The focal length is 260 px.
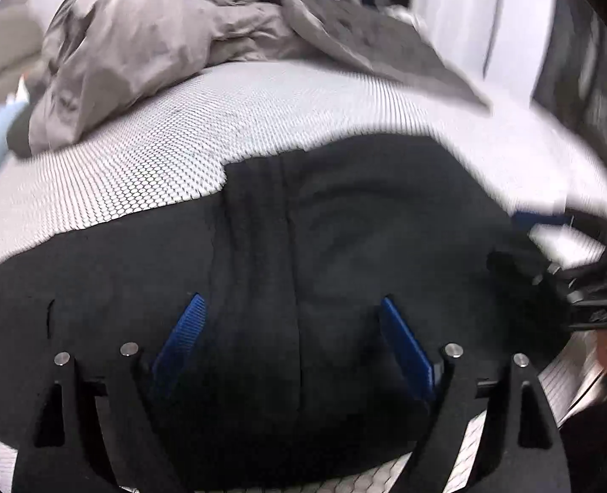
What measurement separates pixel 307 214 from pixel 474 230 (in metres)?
0.15

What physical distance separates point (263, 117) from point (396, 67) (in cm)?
40.2

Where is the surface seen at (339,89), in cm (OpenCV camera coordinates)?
(7.9, -32.8, 46.8)

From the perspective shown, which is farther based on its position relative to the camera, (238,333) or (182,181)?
(182,181)

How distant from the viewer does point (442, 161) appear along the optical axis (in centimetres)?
25.1

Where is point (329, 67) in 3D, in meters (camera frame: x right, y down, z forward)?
(0.077, -0.488, 0.582)

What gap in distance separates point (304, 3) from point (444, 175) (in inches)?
25.25

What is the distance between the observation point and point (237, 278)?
0.16m

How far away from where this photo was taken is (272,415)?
11.0 centimetres

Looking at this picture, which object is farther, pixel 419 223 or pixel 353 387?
pixel 419 223

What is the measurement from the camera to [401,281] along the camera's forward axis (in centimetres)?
16.3

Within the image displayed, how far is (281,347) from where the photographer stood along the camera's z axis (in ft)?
0.44

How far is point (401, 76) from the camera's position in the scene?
49.0 centimetres

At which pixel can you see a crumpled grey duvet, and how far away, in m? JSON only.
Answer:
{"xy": [164, 45], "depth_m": 0.332}

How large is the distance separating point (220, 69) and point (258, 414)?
736 mm

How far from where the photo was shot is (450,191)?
221mm

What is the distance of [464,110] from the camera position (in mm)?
458

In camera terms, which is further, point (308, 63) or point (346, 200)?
point (308, 63)

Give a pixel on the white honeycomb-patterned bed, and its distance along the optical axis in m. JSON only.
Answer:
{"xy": [164, 163], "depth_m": 0.292}
